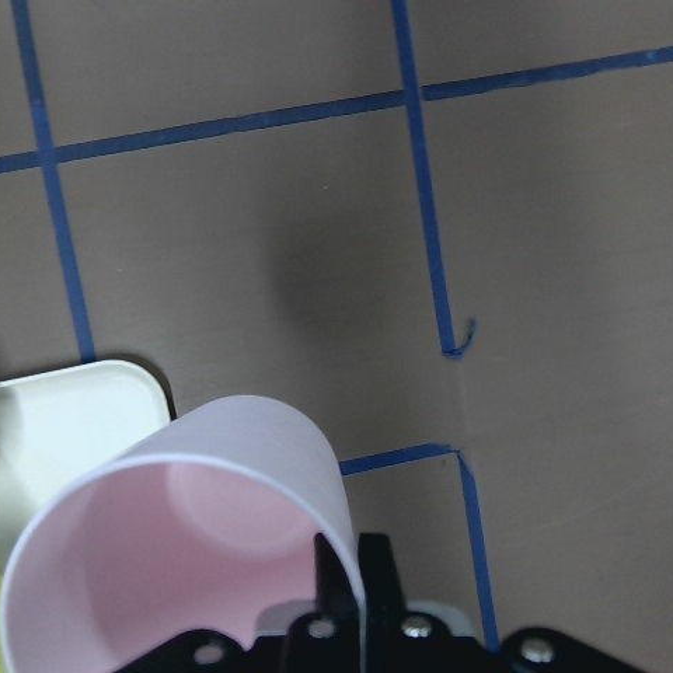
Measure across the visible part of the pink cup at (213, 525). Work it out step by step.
True span ≈ 7.6 cm
Edges: (8, 564), (344, 501)
Span in pixels = √((344 − 8)² + (564 − 501)²) = 342 px
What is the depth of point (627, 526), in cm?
47.4
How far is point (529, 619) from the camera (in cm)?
47.4
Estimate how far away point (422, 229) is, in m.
0.441
